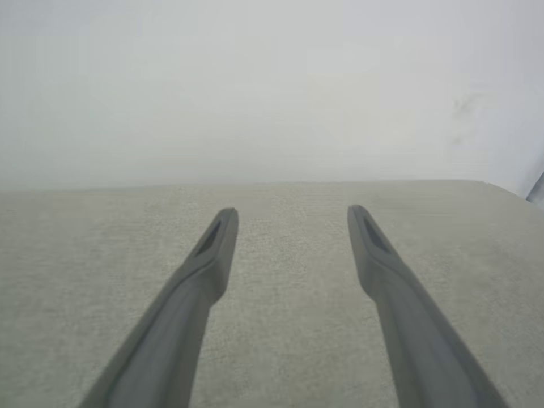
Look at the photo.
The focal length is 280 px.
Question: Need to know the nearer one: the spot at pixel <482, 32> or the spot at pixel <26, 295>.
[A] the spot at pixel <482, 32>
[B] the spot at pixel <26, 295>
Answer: [B]

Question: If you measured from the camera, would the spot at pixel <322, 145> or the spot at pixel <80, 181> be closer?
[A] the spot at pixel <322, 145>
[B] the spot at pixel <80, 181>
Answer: [B]

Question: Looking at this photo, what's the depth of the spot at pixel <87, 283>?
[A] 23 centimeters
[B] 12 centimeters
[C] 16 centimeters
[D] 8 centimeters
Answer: [A]

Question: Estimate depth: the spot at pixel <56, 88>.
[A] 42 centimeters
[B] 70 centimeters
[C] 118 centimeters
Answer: [A]

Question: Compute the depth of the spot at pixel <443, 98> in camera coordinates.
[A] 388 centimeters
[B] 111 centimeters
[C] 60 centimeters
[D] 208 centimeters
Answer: [C]

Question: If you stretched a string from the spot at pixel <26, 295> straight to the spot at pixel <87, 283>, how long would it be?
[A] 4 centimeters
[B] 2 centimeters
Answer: [A]

